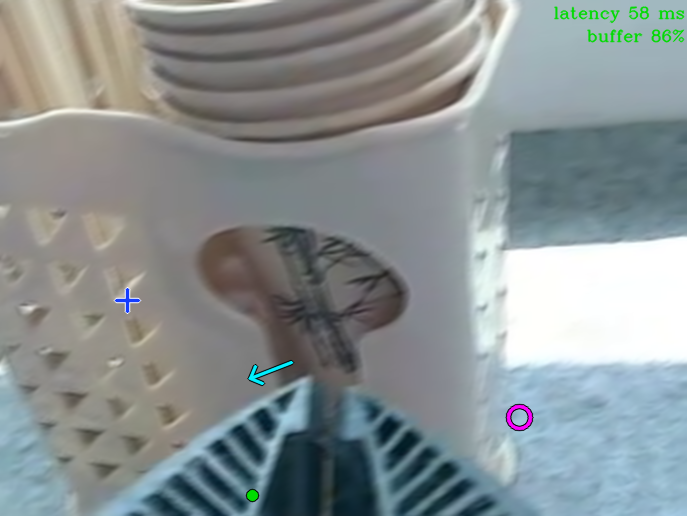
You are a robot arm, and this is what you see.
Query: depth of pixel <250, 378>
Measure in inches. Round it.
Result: 9in.
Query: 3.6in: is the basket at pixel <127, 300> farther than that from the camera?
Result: Yes.
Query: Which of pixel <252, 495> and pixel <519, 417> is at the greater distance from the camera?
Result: Pixel <519, 417>.
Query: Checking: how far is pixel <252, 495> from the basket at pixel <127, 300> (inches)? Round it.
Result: 5in.
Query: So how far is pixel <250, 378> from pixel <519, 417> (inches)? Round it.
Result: 5in.
